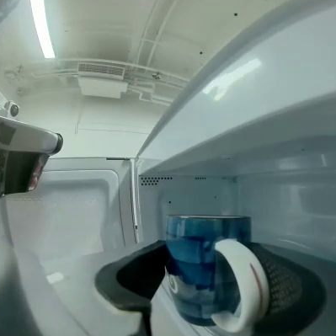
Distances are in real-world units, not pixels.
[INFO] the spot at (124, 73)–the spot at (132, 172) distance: 3.17 metres
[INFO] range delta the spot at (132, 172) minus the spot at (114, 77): -2.09 metres
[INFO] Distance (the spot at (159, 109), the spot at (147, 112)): 0.33 metres
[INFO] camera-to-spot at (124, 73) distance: 2.50 metres
